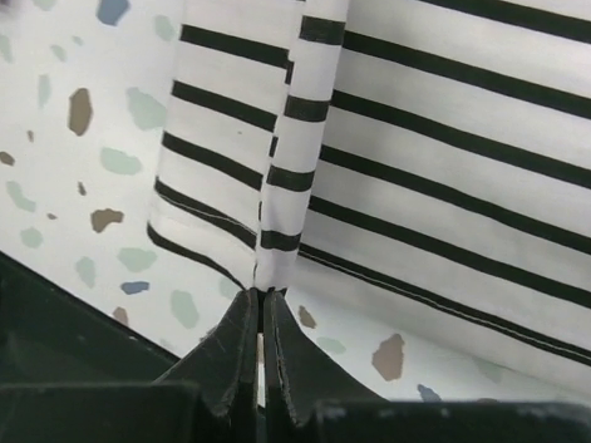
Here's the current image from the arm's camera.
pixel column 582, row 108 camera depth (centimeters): 14.7
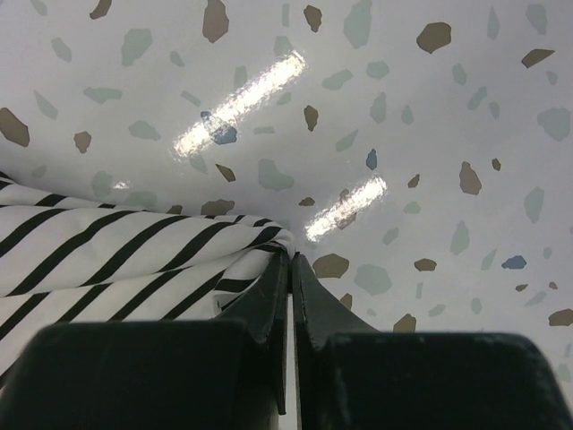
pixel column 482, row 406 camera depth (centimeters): 2.9
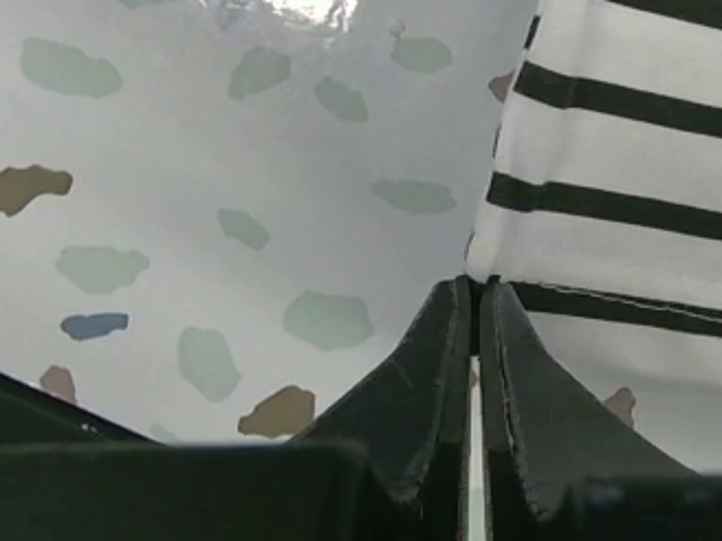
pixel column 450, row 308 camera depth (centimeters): 12.7
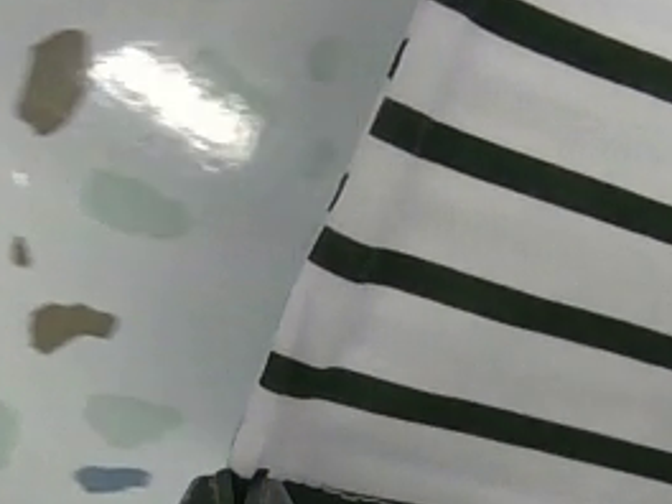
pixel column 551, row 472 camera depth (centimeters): 18.1
